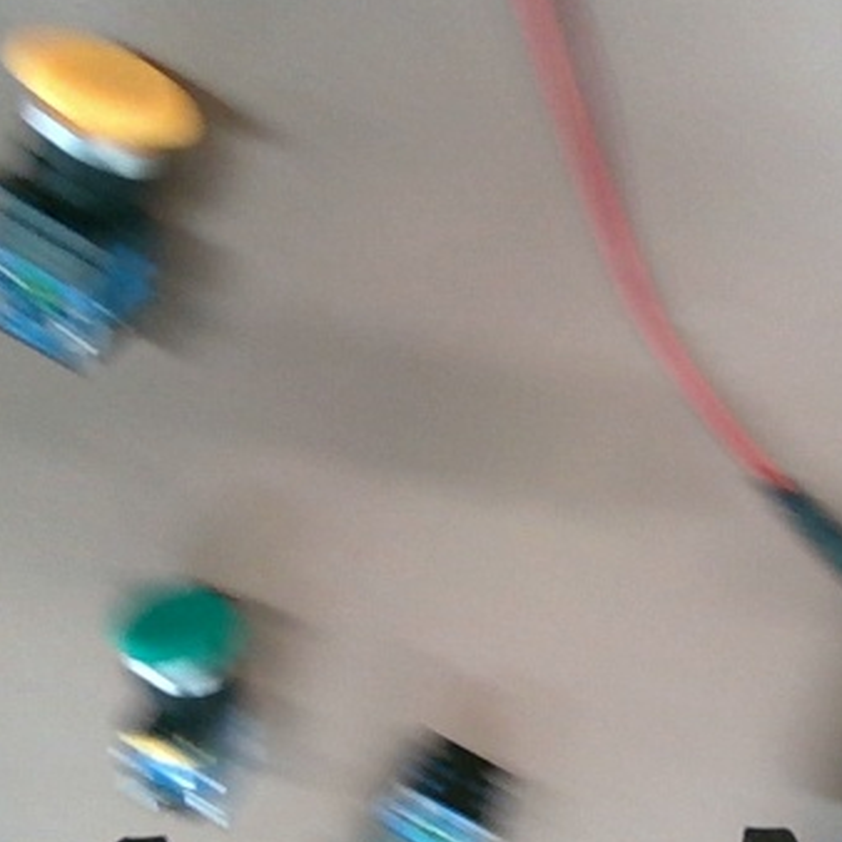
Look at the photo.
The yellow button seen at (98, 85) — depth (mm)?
232 millimetres.
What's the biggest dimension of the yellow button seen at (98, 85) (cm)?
5.2 centimetres.
